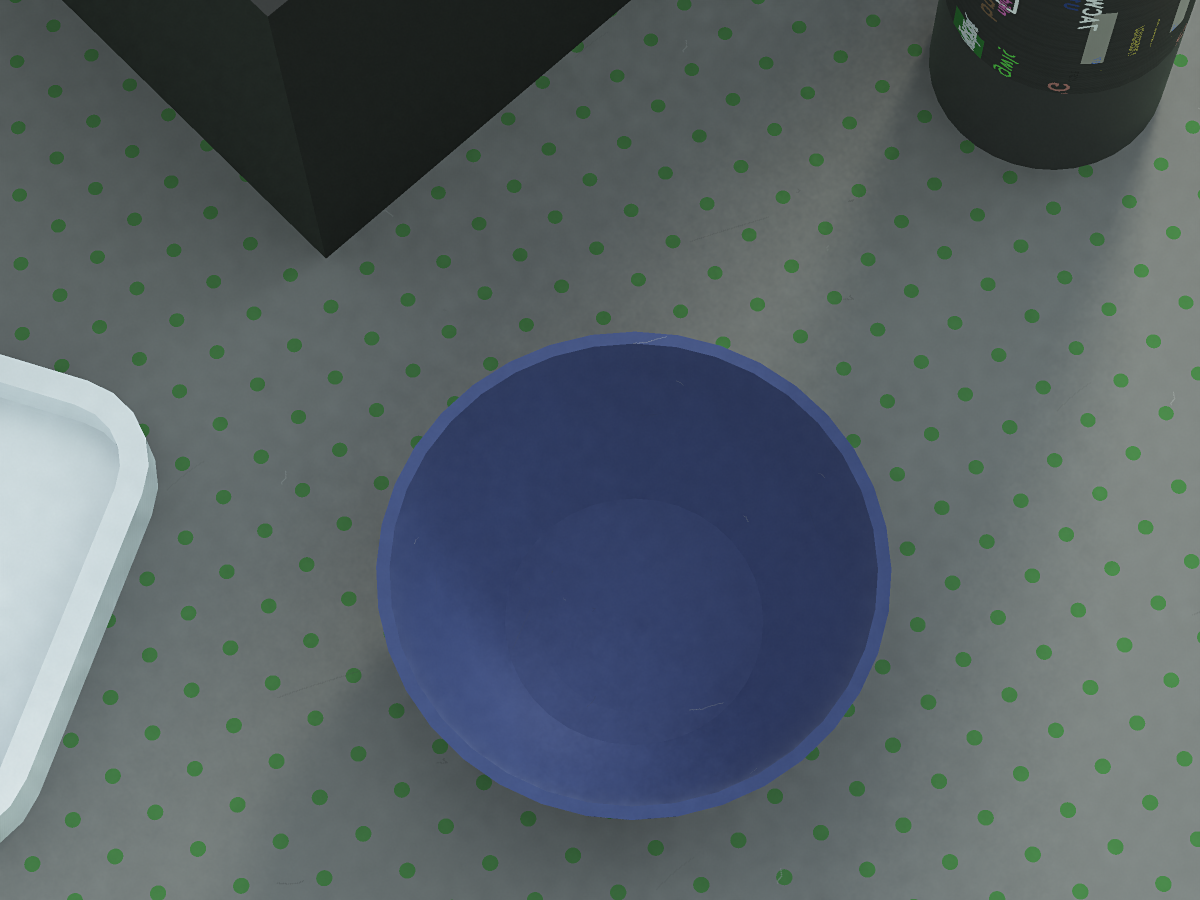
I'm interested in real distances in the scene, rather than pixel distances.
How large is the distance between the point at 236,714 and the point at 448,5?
0.17 m

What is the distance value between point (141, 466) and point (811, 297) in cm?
16.8

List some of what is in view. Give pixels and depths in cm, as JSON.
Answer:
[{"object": "bowl", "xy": [633, 575], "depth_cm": 68.7}]

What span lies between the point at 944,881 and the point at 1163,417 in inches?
5.02

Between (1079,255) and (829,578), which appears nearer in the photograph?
(829,578)

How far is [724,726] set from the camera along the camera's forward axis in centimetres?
66.9

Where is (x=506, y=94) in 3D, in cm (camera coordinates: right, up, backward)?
(-2.4, 9.0, -73.2)

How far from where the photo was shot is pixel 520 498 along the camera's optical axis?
2.250ft

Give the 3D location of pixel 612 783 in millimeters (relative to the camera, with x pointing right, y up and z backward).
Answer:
(3, -75, -656)

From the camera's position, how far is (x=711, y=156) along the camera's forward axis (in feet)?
2.40

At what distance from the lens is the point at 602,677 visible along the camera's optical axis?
678mm

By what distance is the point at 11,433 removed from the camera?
2.306 ft

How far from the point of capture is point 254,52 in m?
0.64

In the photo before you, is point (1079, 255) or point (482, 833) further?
point (1079, 255)

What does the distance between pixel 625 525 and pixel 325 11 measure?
145mm

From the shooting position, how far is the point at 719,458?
68.5cm

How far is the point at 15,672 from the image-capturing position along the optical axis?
681 mm
